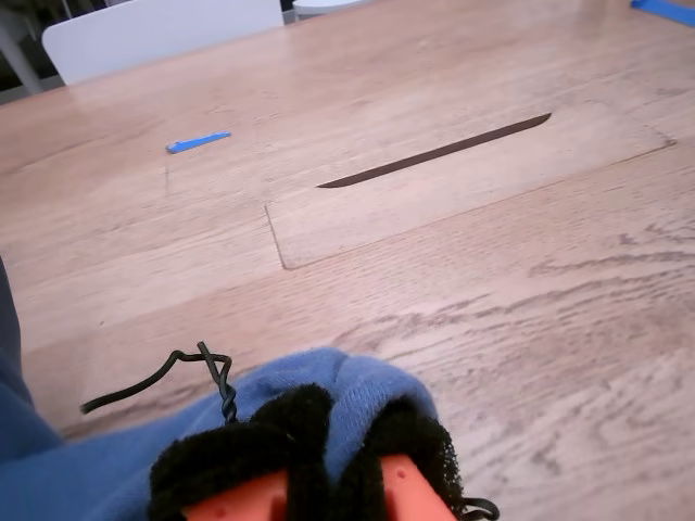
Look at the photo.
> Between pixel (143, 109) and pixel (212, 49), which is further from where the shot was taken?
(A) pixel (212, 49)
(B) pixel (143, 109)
A
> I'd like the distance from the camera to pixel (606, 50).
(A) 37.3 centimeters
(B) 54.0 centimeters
A
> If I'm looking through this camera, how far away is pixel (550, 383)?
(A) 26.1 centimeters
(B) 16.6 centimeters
B
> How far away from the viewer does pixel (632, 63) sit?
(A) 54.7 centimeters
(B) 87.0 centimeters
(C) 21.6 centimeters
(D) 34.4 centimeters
D
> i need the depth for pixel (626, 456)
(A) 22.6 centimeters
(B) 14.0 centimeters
B
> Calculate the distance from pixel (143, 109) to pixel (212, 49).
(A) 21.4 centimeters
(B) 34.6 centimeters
A
